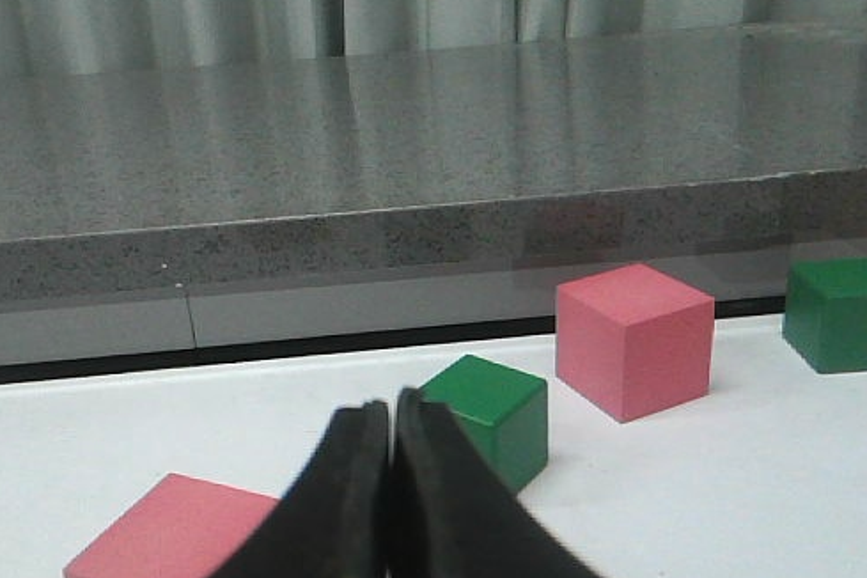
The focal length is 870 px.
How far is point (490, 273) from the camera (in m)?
0.550
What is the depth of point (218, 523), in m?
0.319
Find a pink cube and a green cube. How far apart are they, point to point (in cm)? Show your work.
Pink cube: pixel (633, 327), depth: about 44.5 cm
Green cube: pixel (846, 321), depth: about 48.4 cm
Gap in the image plane: about 12.7 cm
Depth gap = 48.4 - 44.5 = 3.9 cm
Distance = sqrt(gap in the image plane^2 + depth gap^2) = sqrt(12.7^2 + 3.9^2) = 13.3 cm
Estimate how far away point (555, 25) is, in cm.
109.7
